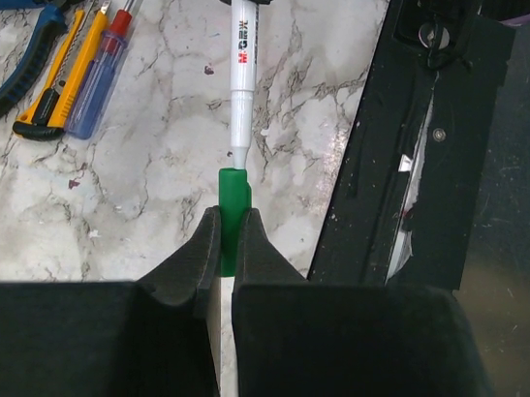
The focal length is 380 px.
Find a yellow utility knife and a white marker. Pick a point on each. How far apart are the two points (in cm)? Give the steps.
Yellow utility knife: at (41, 123), depth ~ 30.4 cm
White marker: at (243, 53), depth ~ 13.7 cm
Difference in the image plane ~ 16.7 cm
Depth difference = 30.4 - 13.7 = 16.7 cm
Straight-line distance = sqrt(difference in the image plane**2 + depth difference**2) = sqrt(16.7**2 + 16.7**2) = 23.6 cm
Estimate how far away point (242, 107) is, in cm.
13.9
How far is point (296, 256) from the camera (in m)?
0.315
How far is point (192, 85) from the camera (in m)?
0.340
